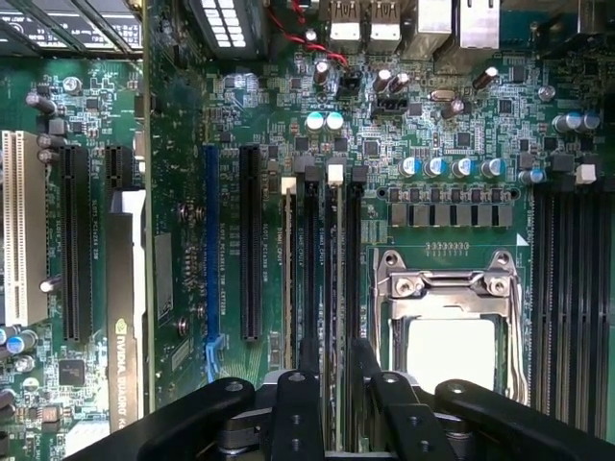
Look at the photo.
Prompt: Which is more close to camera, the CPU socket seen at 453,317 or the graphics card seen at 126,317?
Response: graphics card

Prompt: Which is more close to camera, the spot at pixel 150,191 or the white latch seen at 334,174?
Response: spot at pixel 150,191

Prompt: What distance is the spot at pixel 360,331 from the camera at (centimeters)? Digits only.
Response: 18.4

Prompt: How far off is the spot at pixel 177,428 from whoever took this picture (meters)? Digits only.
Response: 0.083

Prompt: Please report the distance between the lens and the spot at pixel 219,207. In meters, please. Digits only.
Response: 0.181

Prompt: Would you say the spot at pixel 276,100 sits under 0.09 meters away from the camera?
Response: no

